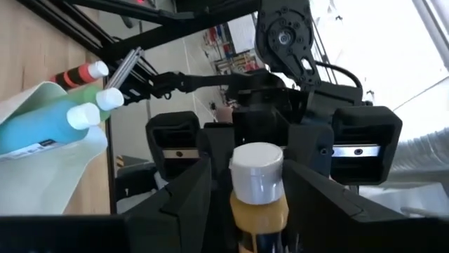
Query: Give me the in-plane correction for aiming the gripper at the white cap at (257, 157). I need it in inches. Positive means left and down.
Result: [-0.2, -0.2]
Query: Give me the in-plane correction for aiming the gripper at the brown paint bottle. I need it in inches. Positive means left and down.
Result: [-0.2, +0.6]
